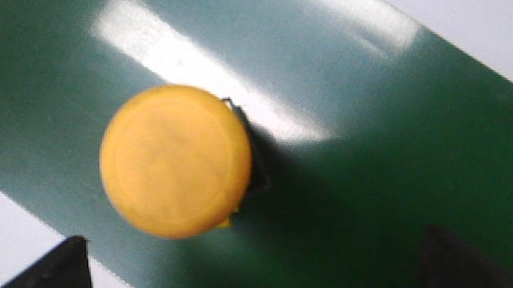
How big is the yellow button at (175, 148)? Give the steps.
Physical size ≈ 3.5 cm
Edges: (175, 85), (175, 237)
Apparent size = 237 - 85 = 152 px
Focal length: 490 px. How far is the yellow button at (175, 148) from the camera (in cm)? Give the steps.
Depth = focal length · physical size / apparent size = 490 · 3.5 / 152 = 11.3 cm
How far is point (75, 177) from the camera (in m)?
0.198
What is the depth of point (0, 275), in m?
0.274
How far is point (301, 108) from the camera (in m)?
0.191
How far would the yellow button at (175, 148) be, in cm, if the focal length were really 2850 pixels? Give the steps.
Depth = focal length · physical size / apparent size = 2850 · 3.5 / 152 = 65.6 cm
